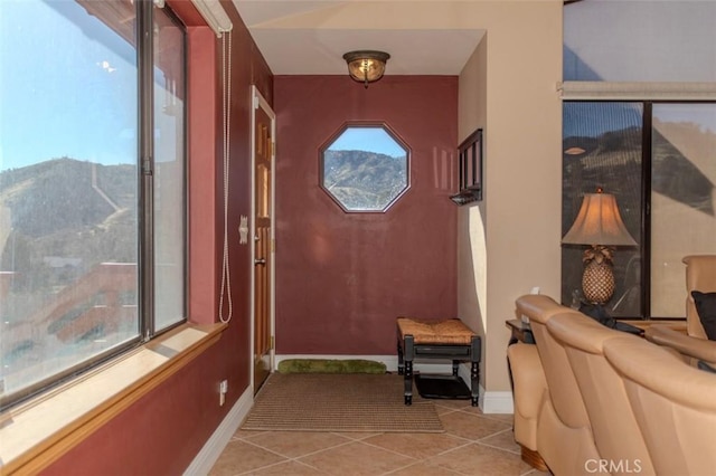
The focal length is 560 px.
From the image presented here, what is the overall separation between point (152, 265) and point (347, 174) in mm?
2735

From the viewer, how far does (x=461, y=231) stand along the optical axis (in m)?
4.67

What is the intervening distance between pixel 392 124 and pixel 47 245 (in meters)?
3.57

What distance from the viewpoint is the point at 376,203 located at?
192 inches

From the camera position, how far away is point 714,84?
12.5 ft

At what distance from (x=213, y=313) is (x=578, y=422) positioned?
1.81 m

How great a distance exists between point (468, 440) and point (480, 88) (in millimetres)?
2349

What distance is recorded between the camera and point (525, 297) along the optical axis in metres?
2.49

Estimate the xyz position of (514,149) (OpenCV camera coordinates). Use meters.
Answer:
(1.04, -0.59, 3.76)

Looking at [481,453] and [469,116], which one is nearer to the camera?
[481,453]

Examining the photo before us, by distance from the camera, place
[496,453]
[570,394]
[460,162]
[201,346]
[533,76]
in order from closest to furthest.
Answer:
[570,394], [201,346], [496,453], [533,76], [460,162]

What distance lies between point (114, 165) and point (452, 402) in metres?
2.85

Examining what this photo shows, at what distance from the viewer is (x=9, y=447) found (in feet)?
4.00

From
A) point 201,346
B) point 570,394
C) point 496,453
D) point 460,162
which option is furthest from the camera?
point 460,162

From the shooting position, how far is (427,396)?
159 inches

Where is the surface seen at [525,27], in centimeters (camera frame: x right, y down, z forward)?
(111, -140, 374)

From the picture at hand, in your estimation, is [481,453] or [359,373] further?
[359,373]

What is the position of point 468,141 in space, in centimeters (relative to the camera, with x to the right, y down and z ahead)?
(84, -73, 426)

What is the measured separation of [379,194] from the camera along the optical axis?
4871 mm

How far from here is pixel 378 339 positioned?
487 cm

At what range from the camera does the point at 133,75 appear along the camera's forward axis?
2.17 meters

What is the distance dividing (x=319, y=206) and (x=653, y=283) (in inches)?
105
